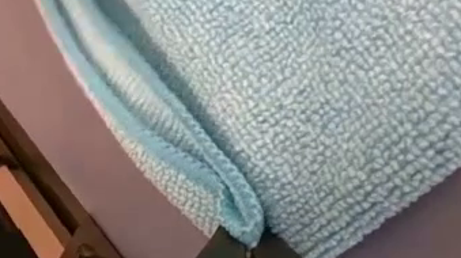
- Along the approach direction, how far is the cloth at 309,59 past the fingertips?
1) 1.2 inches 2) 0.6 inches
- 2) 0.6 inches
- how far is the cloth at 309,59 off the gripper line vertically in the hand cam
1) 1.7 inches up 2) 1.7 inches down
- 1) 1.7 inches up
- Is the gripper more to the left than the cloth at 309,59 is?
1) Yes 2) No
- 1) Yes
